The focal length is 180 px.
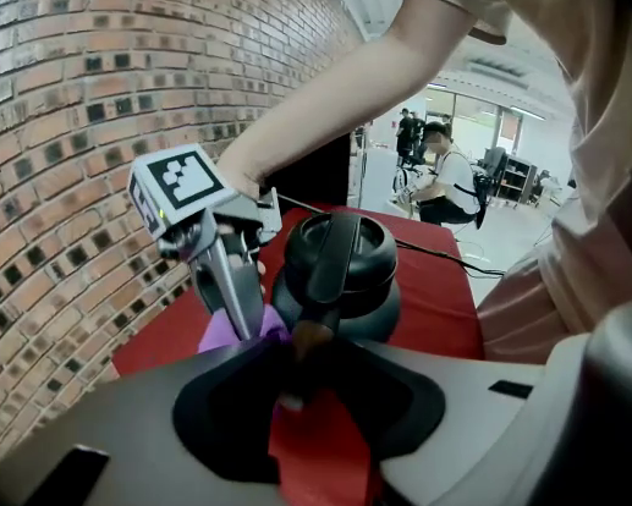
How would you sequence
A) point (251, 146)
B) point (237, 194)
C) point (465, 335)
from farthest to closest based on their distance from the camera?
1. point (465, 335)
2. point (251, 146)
3. point (237, 194)

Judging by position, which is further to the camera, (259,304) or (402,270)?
(402,270)

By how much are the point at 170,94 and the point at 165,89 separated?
0.86 inches

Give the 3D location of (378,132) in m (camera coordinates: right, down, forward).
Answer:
(0.578, -1.076, 1.429)

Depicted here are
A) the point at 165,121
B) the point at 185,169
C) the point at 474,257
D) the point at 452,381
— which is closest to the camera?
the point at 452,381

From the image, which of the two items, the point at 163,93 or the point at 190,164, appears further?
the point at 163,93

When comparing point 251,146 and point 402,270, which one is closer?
point 251,146

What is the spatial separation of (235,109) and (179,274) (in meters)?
0.667

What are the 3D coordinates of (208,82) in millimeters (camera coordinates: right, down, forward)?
(-356, -570, 411)

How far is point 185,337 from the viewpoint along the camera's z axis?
276 mm

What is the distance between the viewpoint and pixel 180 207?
0.114m

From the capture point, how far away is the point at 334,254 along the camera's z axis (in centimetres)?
12.2

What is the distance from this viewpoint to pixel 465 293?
36.5cm

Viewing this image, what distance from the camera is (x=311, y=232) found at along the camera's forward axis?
0.138 m

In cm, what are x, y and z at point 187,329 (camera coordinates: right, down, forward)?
(-23.8, 14.9, 29.1)

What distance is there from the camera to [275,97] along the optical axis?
72.6 cm

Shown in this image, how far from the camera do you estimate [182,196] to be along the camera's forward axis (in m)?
0.117

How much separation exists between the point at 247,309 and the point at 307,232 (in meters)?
0.084

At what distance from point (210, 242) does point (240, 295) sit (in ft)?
0.168

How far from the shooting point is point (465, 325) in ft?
0.988

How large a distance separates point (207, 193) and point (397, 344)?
34.5 centimetres

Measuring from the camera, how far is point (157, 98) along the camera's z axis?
299mm

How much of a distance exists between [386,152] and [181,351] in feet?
5.985
